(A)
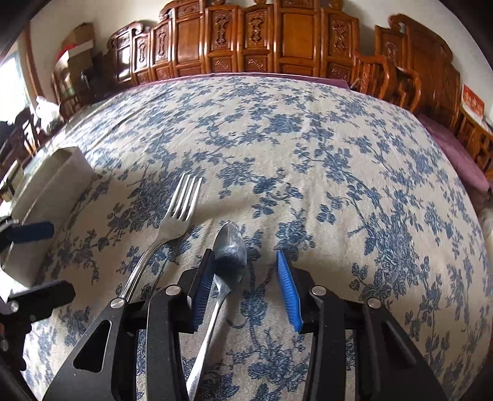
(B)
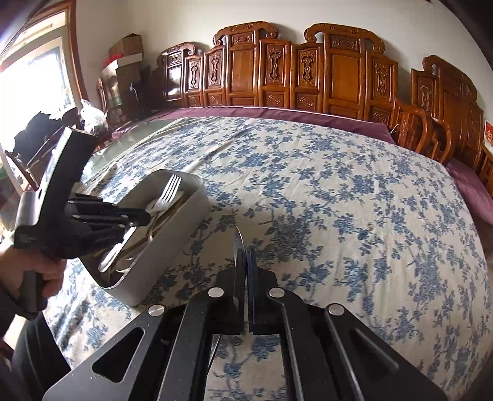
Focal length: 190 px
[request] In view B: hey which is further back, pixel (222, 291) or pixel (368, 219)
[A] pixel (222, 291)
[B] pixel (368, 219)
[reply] [B] pixel (368, 219)
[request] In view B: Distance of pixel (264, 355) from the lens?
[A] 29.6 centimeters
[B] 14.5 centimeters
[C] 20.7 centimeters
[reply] [B] 14.5 centimeters
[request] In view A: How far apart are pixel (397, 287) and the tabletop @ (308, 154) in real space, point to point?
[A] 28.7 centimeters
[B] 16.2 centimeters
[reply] [B] 16.2 centimeters
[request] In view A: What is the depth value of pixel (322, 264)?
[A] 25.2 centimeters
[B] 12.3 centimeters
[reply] [B] 12.3 centimeters
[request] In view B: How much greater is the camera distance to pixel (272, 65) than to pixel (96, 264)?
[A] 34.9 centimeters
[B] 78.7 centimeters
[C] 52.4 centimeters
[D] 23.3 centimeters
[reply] [B] 78.7 centimeters
